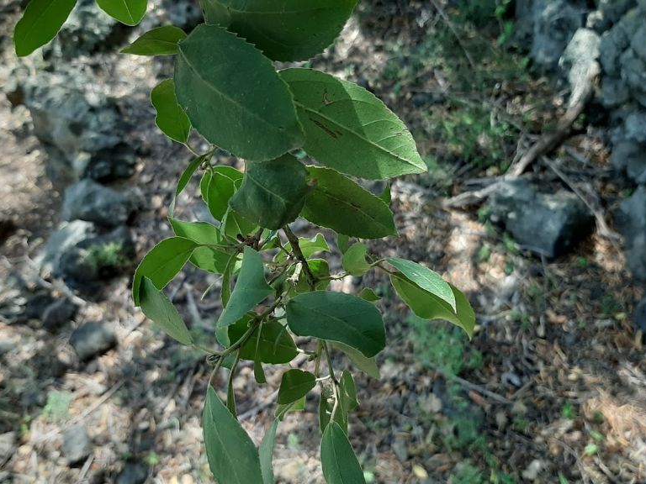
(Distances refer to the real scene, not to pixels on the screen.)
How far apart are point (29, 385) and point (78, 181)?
1.11 m

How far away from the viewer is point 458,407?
6.80 feet

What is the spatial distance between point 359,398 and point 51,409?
3.82 feet

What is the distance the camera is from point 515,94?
111 inches

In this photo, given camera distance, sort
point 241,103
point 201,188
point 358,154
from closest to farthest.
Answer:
point 241,103
point 358,154
point 201,188

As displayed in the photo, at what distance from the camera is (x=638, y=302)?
2247 millimetres

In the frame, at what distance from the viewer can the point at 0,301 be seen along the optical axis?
2.57 metres

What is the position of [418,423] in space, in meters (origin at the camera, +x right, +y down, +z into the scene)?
(0.33, 0.62, 2.08)

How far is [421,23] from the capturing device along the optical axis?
3.21 m

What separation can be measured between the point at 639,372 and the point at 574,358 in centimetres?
21

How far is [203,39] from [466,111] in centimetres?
258

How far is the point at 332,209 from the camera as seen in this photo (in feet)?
1.56

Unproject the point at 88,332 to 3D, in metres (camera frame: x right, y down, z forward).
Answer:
(-0.95, 0.37, 2.41)

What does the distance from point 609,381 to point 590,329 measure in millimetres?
200

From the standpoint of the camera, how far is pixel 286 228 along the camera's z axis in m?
0.47

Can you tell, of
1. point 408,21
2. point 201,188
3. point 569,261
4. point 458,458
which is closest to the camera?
point 201,188

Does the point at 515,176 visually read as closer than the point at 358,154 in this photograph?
No

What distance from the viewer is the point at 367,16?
3.36 m

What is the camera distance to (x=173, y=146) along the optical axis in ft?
10.1

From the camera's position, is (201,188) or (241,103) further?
(201,188)

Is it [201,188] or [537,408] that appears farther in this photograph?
[537,408]

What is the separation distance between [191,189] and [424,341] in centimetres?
131

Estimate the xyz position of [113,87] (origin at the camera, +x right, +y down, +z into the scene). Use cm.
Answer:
(-121, -89, 342)
